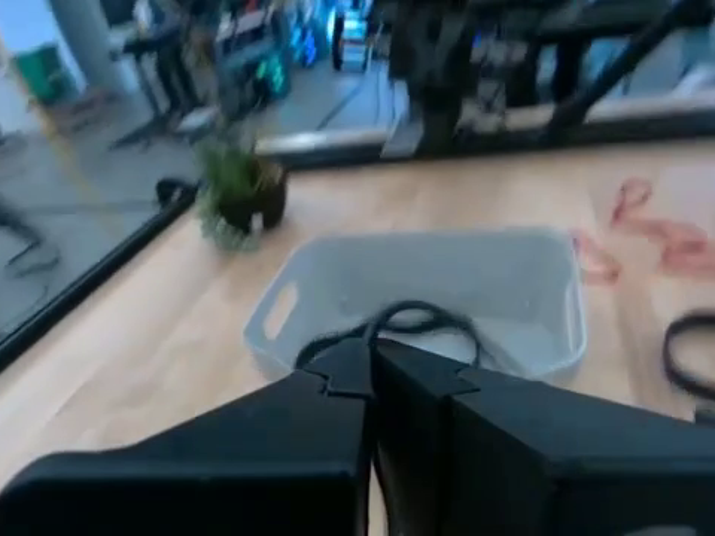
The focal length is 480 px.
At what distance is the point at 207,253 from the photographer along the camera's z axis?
58.6 centimetres

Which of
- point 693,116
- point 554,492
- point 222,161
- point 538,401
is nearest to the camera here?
point 554,492

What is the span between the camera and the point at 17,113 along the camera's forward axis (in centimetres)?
428.9

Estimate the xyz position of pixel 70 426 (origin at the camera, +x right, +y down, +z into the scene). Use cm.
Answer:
(-23.4, 12.9, 37.1)

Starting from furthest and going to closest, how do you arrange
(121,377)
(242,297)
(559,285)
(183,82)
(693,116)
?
(183,82) > (693,116) > (242,297) > (121,377) > (559,285)

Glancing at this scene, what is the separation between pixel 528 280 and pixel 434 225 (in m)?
0.20

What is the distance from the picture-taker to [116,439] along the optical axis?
35.2 centimetres

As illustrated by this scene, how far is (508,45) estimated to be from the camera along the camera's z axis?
1.504 ft

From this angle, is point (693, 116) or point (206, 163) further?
point (693, 116)

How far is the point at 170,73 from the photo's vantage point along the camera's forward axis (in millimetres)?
4216

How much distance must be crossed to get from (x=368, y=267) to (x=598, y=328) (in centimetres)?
17.4

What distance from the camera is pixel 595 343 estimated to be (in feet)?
1.16

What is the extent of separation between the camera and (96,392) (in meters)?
0.40

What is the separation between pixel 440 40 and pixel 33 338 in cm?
50.9

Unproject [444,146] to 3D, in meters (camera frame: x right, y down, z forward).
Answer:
(0.119, -0.168, 0.684)

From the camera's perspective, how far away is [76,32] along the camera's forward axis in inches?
189.21

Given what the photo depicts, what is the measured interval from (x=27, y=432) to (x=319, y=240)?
0.952ft

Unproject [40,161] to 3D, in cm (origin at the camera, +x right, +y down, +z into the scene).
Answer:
(-297.0, -100.0, 427.7)

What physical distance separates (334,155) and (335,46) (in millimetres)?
279

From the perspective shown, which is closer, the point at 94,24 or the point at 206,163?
the point at 206,163

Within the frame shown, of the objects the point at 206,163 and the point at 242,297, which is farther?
the point at 206,163

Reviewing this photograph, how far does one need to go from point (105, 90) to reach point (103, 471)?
612.4cm

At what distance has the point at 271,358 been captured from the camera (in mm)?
286
